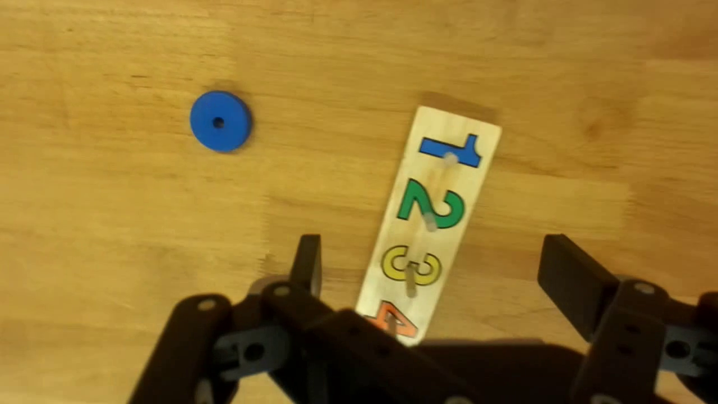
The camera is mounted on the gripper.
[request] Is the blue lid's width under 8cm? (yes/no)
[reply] Yes.
